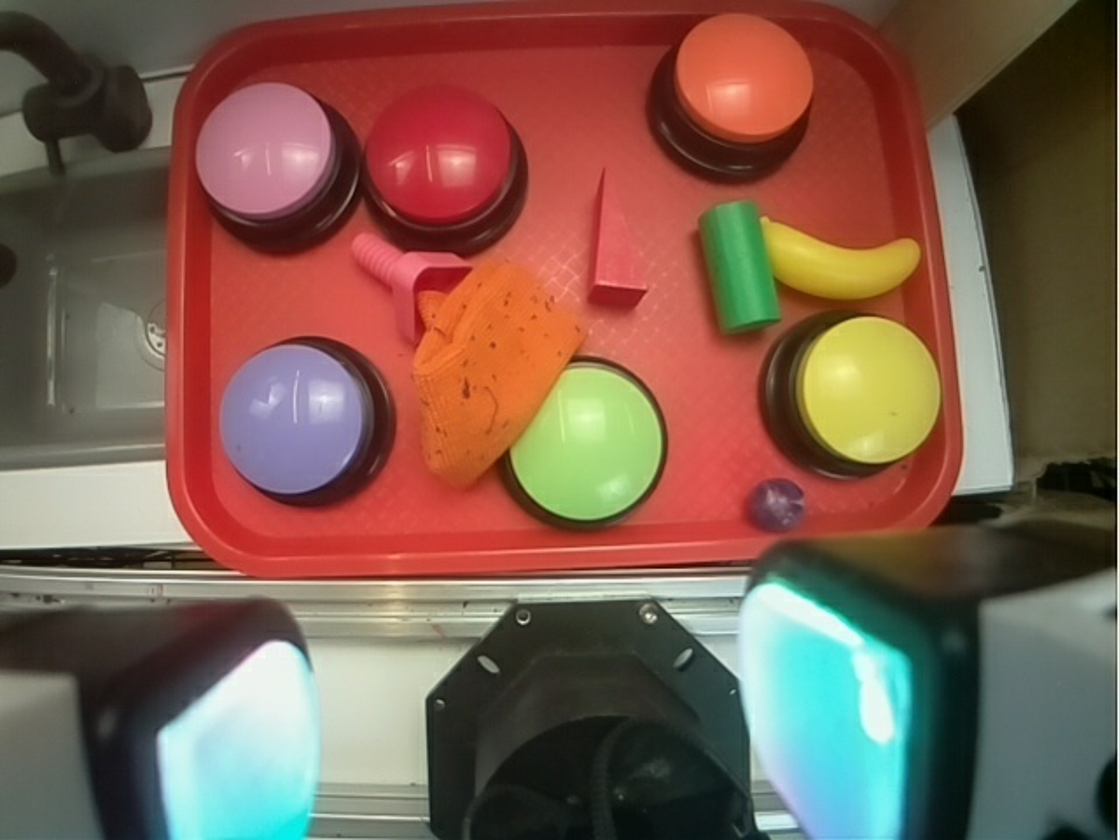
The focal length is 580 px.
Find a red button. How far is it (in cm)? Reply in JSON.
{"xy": [441, 160], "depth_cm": 27.0}
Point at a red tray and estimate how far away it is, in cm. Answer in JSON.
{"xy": [191, 510], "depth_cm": 28.9}
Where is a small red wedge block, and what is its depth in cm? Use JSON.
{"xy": [614, 249], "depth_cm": 27.3}
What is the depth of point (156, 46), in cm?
31.0
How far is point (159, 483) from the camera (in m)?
0.301
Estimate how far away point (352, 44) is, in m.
0.307
